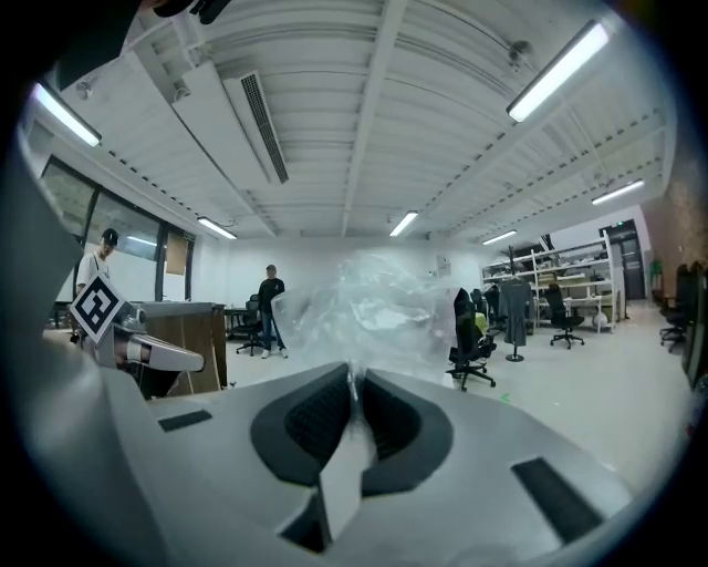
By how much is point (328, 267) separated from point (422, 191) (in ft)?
9.047

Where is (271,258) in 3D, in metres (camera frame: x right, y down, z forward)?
(-2.214, -0.608, 4.082)

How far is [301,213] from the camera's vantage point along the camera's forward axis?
3.314 meters

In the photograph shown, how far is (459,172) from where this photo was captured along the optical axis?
200.6 cm

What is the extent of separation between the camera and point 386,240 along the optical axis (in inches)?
173.92

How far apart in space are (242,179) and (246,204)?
897 mm

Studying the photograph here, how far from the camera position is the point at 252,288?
3935mm

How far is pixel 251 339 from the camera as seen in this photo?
3.039 m

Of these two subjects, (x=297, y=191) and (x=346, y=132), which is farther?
(x=297, y=191)

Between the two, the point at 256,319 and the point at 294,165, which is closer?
the point at 294,165

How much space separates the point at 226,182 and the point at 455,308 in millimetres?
3398

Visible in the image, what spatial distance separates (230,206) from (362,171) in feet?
8.540

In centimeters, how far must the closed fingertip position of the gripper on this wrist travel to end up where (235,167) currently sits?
239.9

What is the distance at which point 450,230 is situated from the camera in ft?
14.035

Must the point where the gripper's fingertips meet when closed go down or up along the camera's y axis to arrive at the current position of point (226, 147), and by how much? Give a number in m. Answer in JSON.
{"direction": "up", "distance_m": 1.436}

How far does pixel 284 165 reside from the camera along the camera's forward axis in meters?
1.661

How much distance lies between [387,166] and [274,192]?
74.14 inches

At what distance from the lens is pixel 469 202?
9.149 ft

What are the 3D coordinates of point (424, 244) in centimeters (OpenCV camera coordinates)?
(194.1, -106.5, 447.0)

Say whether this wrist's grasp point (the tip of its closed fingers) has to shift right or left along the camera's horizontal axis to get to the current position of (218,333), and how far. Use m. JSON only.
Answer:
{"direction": "left", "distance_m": 1.313}

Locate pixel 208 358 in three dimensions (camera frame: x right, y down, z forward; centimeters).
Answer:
(-124.2, 64.6, 105.7)

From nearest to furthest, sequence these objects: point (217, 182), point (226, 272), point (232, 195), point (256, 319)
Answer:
point (217, 182) < point (232, 195) < point (256, 319) < point (226, 272)

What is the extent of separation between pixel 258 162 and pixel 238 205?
1660 mm

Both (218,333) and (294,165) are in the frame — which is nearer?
(218,333)

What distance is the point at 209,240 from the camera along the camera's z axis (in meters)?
3.418

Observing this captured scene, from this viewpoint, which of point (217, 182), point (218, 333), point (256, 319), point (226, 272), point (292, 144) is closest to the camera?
point (218, 333)

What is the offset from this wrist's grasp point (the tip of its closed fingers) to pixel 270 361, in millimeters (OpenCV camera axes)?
(-1457, 1318, 2409)
